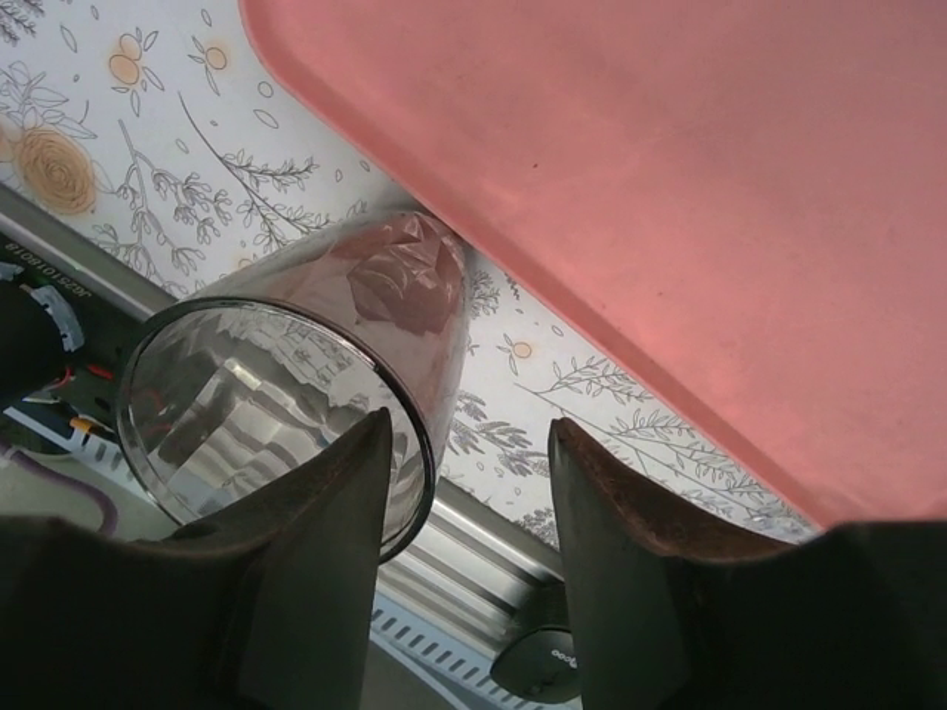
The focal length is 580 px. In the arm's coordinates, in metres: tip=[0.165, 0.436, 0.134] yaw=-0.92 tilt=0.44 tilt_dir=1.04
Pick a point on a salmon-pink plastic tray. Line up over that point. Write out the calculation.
Salmon-pink plastic tray: pixel (712, 176)
Where the gripper would land: (519, 285)
Error right in the picture: about 0.072 m
Error up in the picture: about 0.045 m
Picture right, in the arm's axes = (cos(yaw), sin(yaw)) = (cos(-0.92), sin(-0.92)) = (0.606, -0.796)
Picture up, in the arm's axes = (-sin(yaw), cos(yaw)) = (0.796, 0.606)
Move = error right * picture right + error up * picture up = 0.072 * (0.606, -0.796) + 0.045 * (0.796, 0.606) = (0.079, -0.030) m
New position = tip + move = (0.165, 0.436) + (0.079, -0.030) = (0.244, 0.406) m
Distance to move = sqrt(0.079^2 + (-0.030)^2) = 0.085 m
Lined up to begin with (within 0.02 m)? 0.085 >= 0.02, so no
